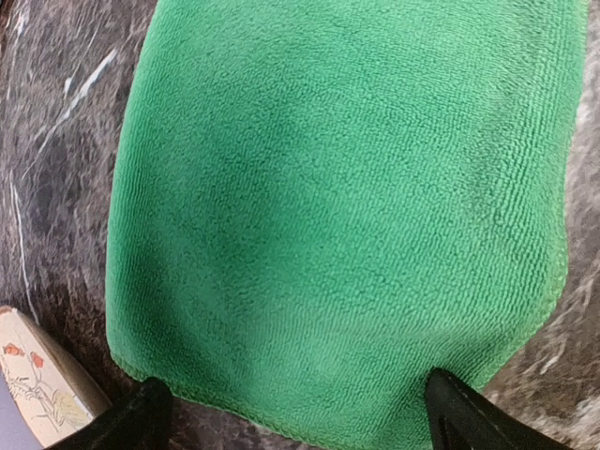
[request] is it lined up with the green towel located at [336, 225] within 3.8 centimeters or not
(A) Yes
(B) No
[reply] B
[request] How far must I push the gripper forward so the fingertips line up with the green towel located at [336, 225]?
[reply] 0.9 inches
